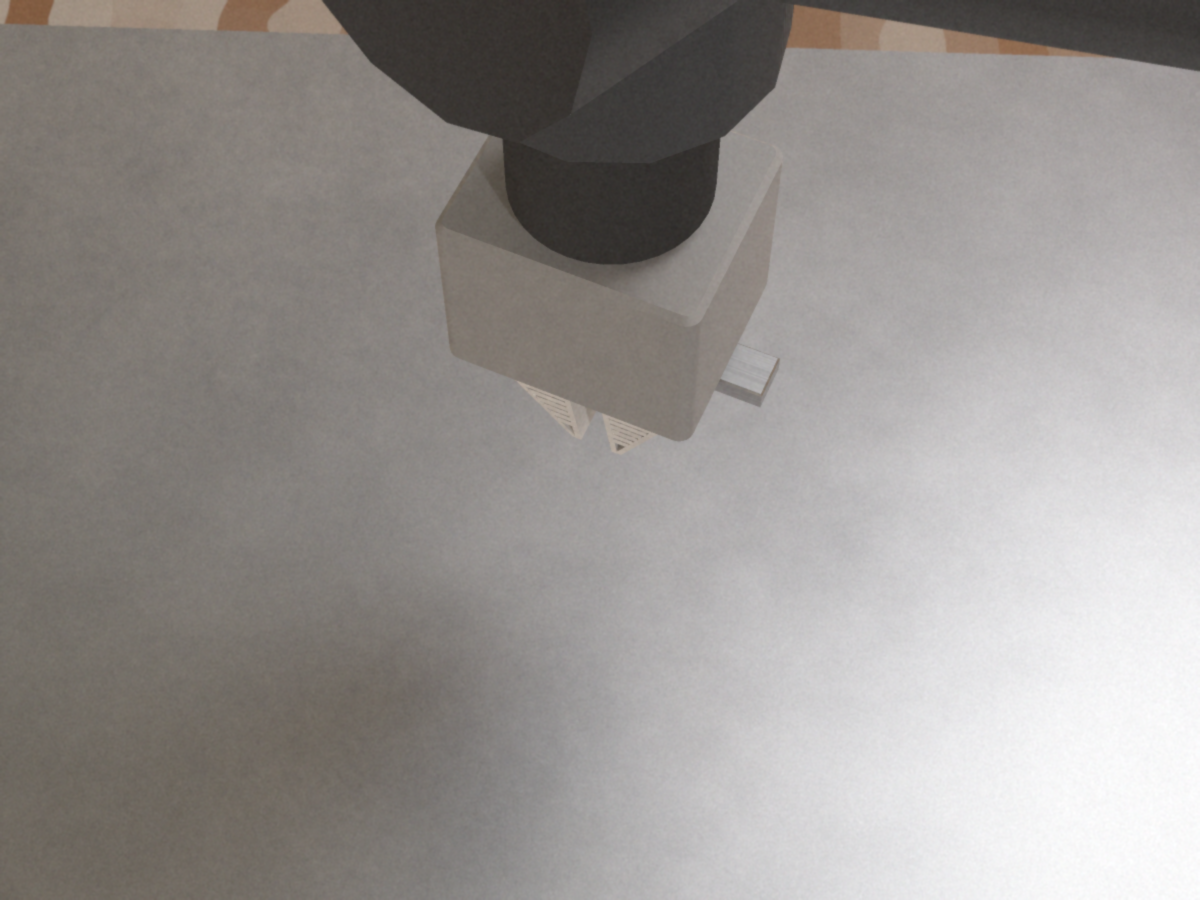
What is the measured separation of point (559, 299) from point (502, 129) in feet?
0.353

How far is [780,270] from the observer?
2.272 feet

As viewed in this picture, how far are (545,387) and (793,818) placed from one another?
0.161 metres

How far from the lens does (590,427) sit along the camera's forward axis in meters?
0.652

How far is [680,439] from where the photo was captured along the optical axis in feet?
1.598

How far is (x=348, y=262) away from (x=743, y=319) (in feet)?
0.770

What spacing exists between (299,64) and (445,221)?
31.9cm

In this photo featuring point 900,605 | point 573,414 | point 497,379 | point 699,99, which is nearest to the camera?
point 699,99

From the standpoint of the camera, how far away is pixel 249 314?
0.679 m

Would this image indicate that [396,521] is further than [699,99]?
Yes

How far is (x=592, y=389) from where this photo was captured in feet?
1.589

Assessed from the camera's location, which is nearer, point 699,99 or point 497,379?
point 699,99

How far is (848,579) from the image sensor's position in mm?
618

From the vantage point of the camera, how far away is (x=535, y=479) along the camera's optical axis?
0.639 m

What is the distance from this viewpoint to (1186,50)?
0.264 metres

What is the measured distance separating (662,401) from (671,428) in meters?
0.011

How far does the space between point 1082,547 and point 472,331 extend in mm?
240

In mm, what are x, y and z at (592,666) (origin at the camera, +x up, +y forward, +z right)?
(-66, 599, -2)

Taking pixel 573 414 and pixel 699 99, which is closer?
pixel 699 99

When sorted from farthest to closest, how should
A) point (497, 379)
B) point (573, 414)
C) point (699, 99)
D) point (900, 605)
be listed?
point (497, 379) > point (900, 605) > point (573, 414) > point (699, 99)

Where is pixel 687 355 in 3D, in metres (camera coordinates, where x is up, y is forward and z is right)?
(0.022, 0.454, 0.020)

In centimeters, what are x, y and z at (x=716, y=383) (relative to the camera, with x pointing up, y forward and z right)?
(1.7, 49.4, 2.9)

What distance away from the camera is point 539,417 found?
65.4 centimetres
